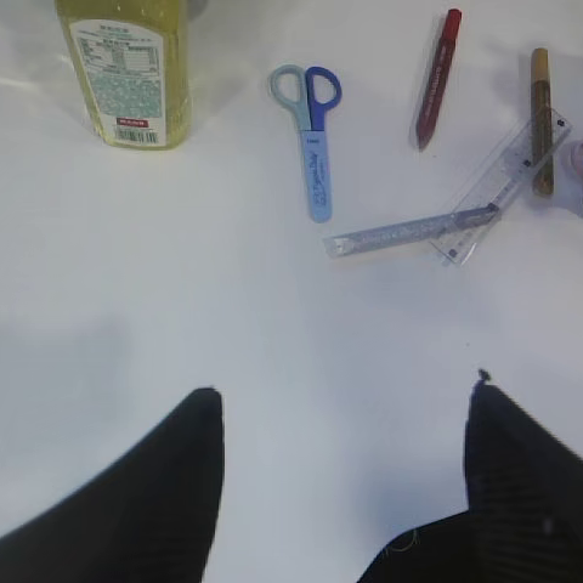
My fingers vs the gold glue pen at (539, 122): how far apart, left to right?
15.5cm to the right.
Tell me whether the jaws would still fall short of the gold glue pen at (539, 122) once pushed 70cm along their axis. Answer yes or no.
No.
Would you say the end effector should go up or down, in its camera view, to point directly at the gold glue pen at (539, 122)?
Up.
